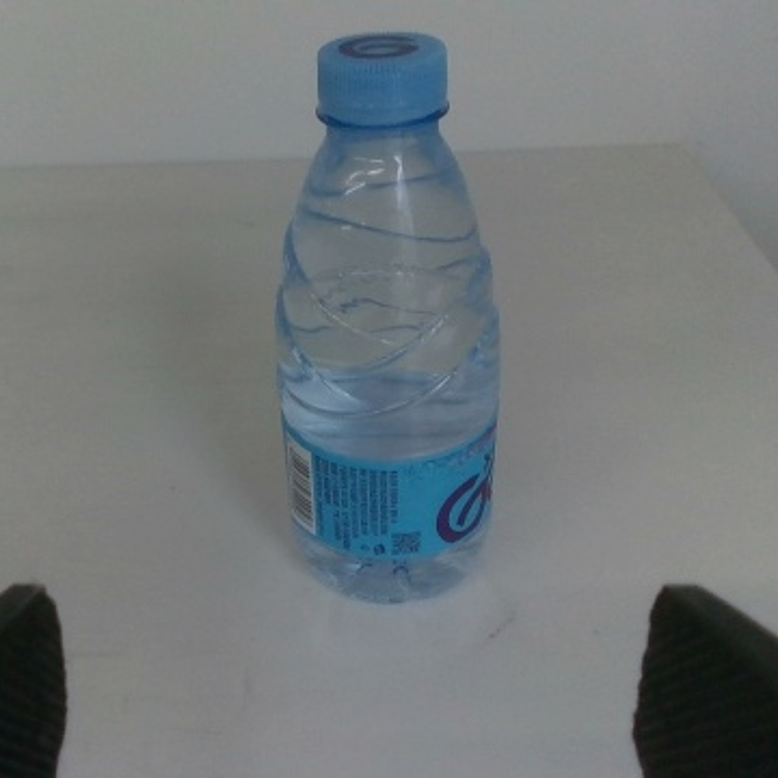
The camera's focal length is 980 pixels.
Work out how far left or right the blue cap at (x=381, y=68) is from the claw.
1.1 cm to the right.
For alignment with the bottle at (x=385, y=320), is a rightward move of the end effector required?
Yes.
In the gripper frame, how far must I translate up or down so I'm aligned with the blue cap at (x=381, y=68)?
6.2 cm up.
